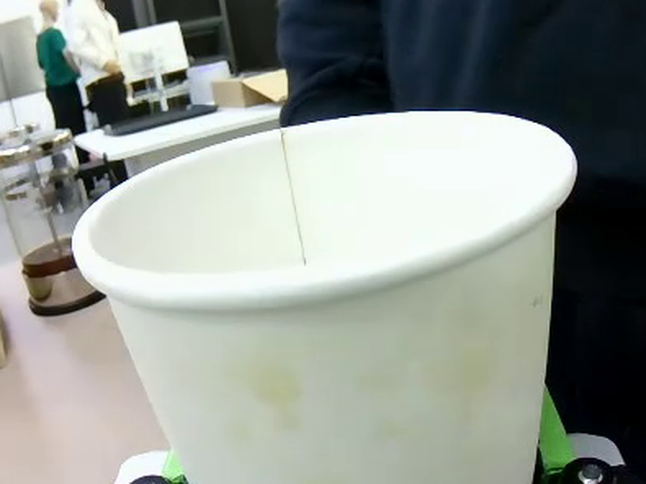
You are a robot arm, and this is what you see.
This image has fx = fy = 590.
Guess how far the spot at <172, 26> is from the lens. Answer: Maybe 4905 millimetres.
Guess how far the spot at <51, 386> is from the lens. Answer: Maybe 425 millimetres.
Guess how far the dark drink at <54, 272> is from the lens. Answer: Maybe 548 millimetres.
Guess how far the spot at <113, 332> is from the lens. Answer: Maybe 496 millimetres.
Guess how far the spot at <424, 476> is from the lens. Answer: Maybe 80 millimetres.
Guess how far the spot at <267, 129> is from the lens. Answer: Maybe 1554 millimetres.
